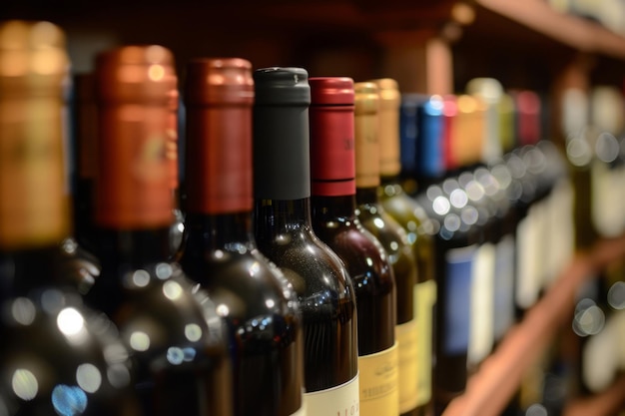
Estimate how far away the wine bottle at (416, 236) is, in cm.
80.5
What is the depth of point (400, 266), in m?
0.709
